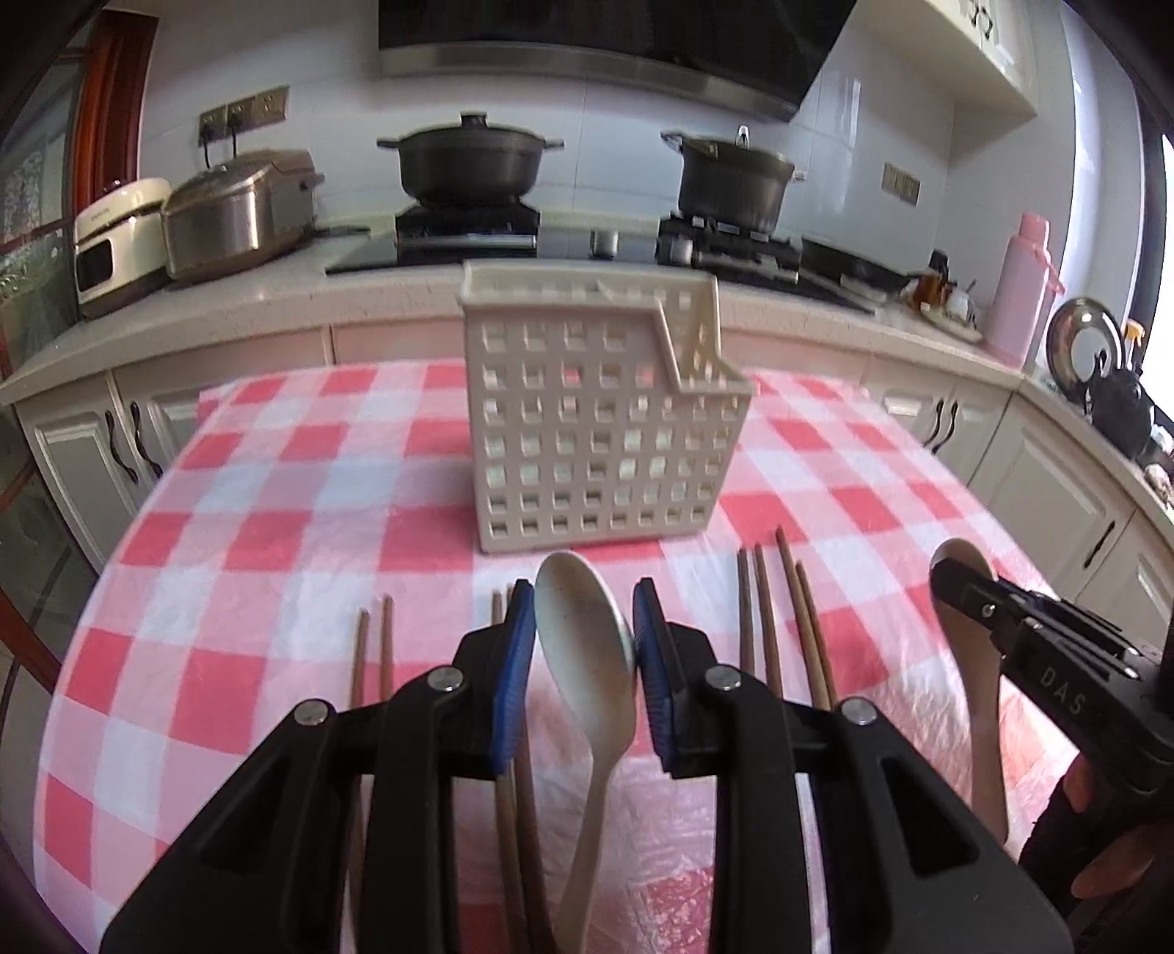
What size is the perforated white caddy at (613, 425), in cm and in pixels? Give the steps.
True span ≈ 15.8 cm
Edge pixels: (601, 270), (622, 538)
Apparent span = √((622 - 601)² + (538 - 270)²) = 269 px
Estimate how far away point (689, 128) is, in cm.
80.3
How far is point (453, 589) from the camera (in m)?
0.235
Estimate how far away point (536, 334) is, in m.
0.182
